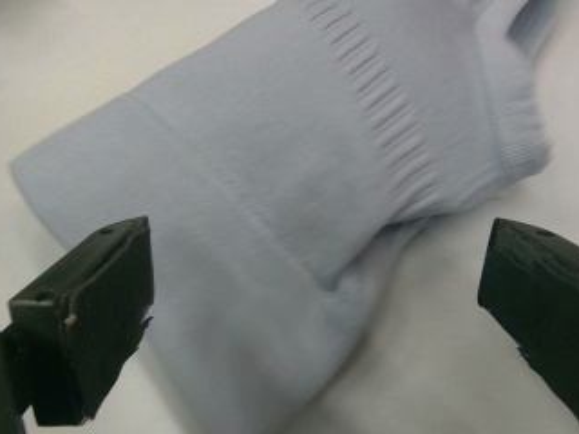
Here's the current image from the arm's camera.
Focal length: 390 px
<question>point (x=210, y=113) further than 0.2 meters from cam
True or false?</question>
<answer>false</answer>
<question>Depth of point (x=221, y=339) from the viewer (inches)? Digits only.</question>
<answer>5.2</answer>
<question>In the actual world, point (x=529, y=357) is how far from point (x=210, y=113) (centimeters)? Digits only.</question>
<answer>12.5</answer>
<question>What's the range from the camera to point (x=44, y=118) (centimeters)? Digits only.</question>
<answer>23.1</answer>
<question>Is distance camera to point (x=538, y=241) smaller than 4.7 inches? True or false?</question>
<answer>true</answer>
